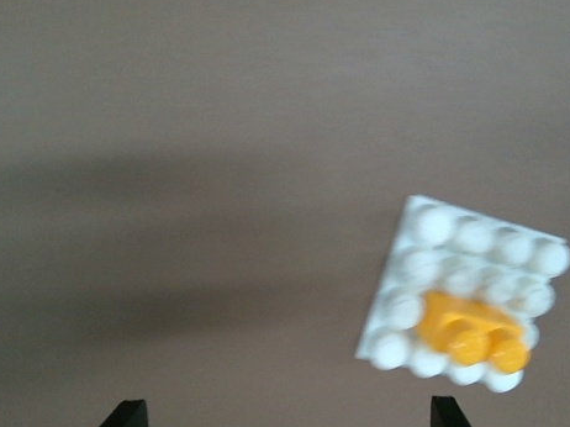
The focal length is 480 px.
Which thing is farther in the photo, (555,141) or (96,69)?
(555,141)

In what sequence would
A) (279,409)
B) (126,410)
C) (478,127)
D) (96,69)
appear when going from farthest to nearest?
(279,409) > (478,127) > (96,69) > (126,410)

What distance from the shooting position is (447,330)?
0.316 metres

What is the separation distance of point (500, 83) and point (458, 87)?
0.031 m

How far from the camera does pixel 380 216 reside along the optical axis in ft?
1.103

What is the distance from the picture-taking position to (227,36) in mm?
304

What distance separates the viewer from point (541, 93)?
32.7 centimetres

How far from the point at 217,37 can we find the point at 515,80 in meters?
0.204

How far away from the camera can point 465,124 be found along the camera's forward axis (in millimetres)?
327

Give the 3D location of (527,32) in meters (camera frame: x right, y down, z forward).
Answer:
(0.167, -0.124, 0.318)

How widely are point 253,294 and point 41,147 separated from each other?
6.49 inches

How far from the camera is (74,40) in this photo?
0.298 m

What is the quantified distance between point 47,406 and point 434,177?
318 mm

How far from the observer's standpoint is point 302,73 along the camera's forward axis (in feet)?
1.024

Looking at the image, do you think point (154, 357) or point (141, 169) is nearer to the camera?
point (141, 169)

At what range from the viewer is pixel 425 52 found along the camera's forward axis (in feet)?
1.034

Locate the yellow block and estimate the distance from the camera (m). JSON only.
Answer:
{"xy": [475, 335], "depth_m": 0.310}

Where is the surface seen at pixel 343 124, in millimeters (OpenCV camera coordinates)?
(40, -60, 321)
